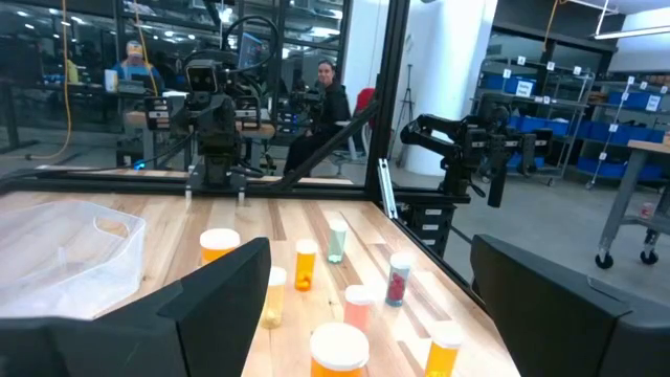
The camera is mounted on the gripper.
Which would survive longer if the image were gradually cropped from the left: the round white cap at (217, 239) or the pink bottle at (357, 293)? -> The pink bottle
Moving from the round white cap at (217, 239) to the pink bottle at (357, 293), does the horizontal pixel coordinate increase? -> Yes
